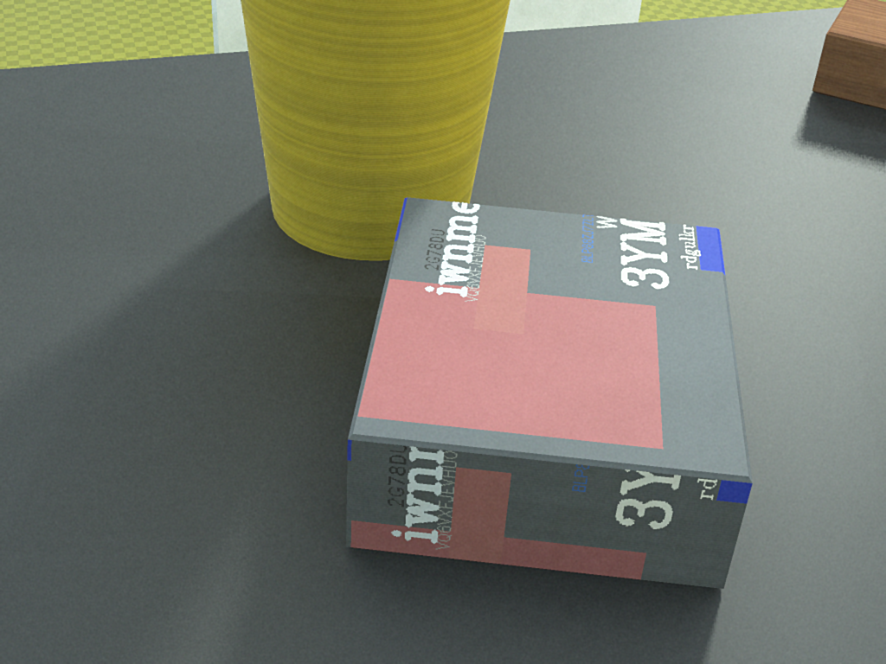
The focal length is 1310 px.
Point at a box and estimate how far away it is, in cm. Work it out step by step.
Position in the image: (552, 397)
Edges: (364, 368), (743, 411)
Size in pixels = sqrt((743 - 364)**2 + (411 - 368)**2) = 381 px
Real size ~ 7.2 cm
Distance from the camera = focal length * real size / size in pixels = 1310 * 7.2 / 381 = 24.8 cm
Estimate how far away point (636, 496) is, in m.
0.23
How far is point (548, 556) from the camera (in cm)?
24.6
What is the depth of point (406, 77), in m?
0.29
